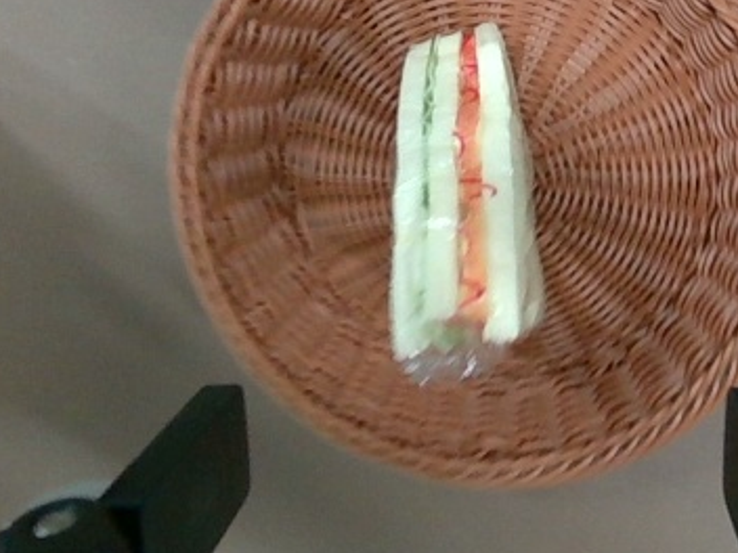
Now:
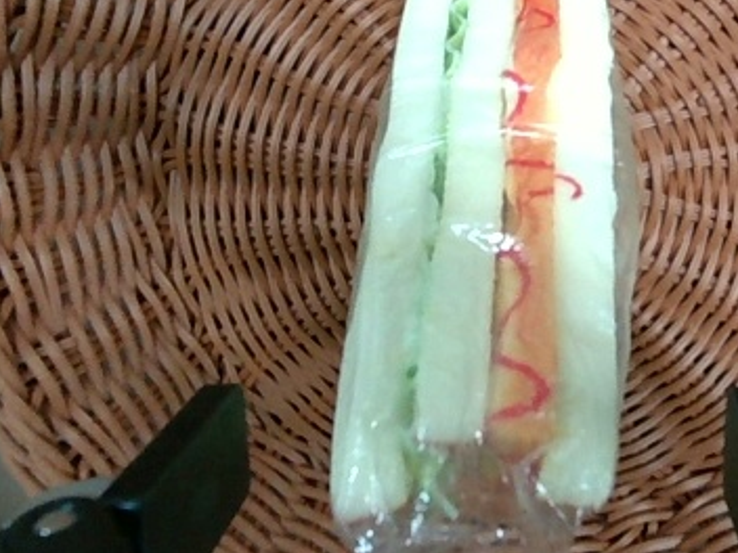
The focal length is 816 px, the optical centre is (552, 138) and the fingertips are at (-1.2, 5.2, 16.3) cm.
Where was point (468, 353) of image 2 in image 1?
[445, 280]
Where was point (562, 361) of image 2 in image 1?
[489, 278]
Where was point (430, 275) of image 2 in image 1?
[425, 247]
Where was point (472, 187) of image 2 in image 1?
[441, 200]
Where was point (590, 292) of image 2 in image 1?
[501, 243]
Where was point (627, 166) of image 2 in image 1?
[521, 172]
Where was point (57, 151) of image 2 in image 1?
[235, 205]
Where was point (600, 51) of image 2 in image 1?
[502, 110]
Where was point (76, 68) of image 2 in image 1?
[235, 158]
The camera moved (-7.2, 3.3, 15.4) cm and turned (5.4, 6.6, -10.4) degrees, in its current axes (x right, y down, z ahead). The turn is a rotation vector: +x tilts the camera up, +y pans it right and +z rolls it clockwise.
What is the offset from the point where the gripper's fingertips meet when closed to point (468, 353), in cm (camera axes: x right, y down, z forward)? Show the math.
Match in image 1: (445, 280)
Lens distortion: small
With the camera's turn undone = (445, 280) rotated by (-5.4, -6.6, 10.4) degrees = (312, 333)
Shift in x = 312 - 468 = -156 px
Pixels from centre = 312 - 552 = -240 px
Depth = (focal length * move right - pixels from centre * move ahead) / shift = (816 * (-7.2) - (-240) * 15.4) / (-156) = (-5875.2 - (-3696)) / (-156) = -2179.2 / (-156) = 14.0 cm
Right of the camera = (x - centre x) * depth / focal length = (468 - 552) * 14.0 / 816 = -1.4 cm
Down from the camera = (y - centre y) * depth / focal length = (353 - 138) * 14.0 / 816 = 3.7 cm
Offset = (right, down, depth) - fingertips = (-1.4, 3.7, 14.0) - (-1.2, 5.2, 16.3) = (-0.2, -1.5, -2.3) cm
Would closing now pinch that exact spot? no
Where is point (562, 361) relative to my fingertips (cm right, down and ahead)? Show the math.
Match in image 1: (489, 278)
Lens distortion: small
With the camera's turn undone = (489, 278) rotated by (-5.4, -6.6, 10.4) degrees = (359, 339)
Shift in x = 359 - 562 = -203 px
Pixels from centre = 359 - 552 = -193 px
Depth = (focal length * move right - pixels from centre * move ahead) / shift = (816 * (-7.2) - (-193) * 15.4) / (-203) = (-5875.2 - (-2972.2)) / (-203) = -2903 / (-203) = 14.3 cm
Right of the camera = (x - centre x) * depth / focal length = (562 - 552) * 14.3 / 816 = 0.2 cm
Down from the camera = (y - centre y) * depth / focal length = (361 - 138) * 14.3 / 816 = 3.9 cm
Offset = (right, down, depth) - fingertips = (0.2, 3.9, 14.3) - (-1.2, 5.2, 16.3) = (1.4, -1.3, -2.0) cm
Would closing now pinch that exact spot? maybe
